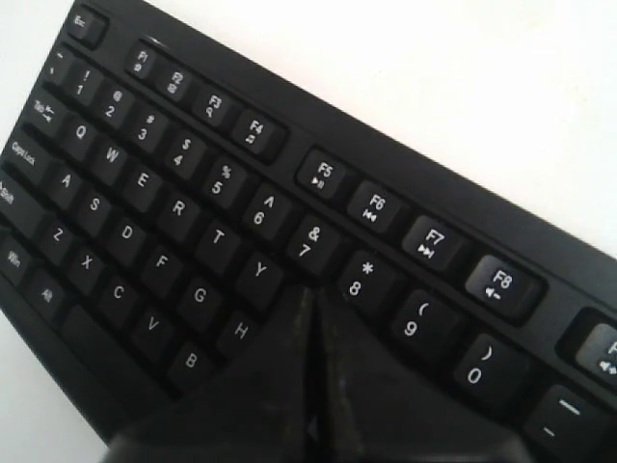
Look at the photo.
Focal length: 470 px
How far does pixel [54, 288] lie from the point of view of this shot? (Unit: inches)
Answer: 7.2
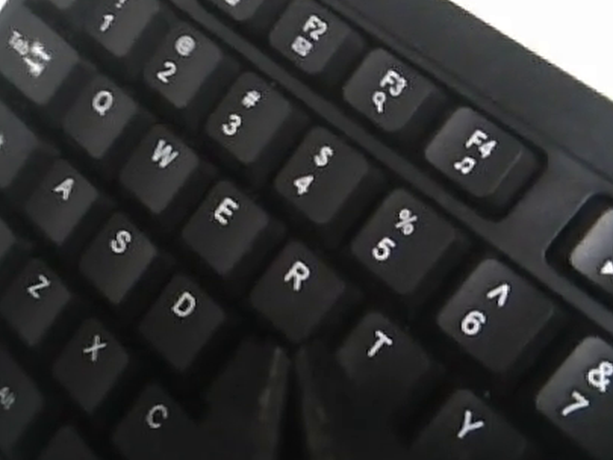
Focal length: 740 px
How far does pixel [507, 415] lie from the point of view of this shot? (Unit: inches)
Answer: 4.8
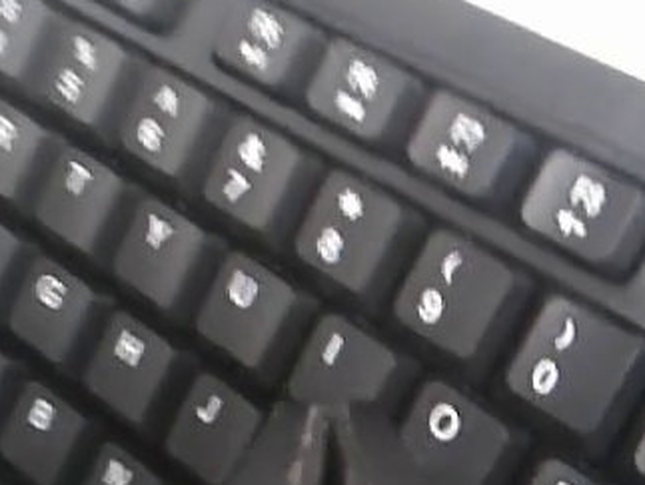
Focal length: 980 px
How far does pixel [486, 372] lie from the point of view of this shot? (Unit: inches)
Answer: 5.5
